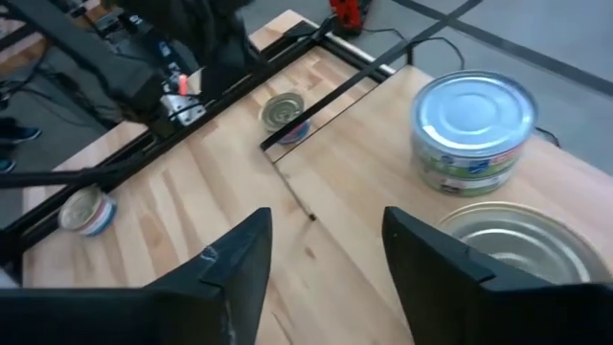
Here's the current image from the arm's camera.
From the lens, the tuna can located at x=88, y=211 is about 22 inches away.
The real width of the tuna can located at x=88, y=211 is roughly 4 inches.
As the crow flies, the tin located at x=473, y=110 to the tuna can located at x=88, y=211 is 24 inches.
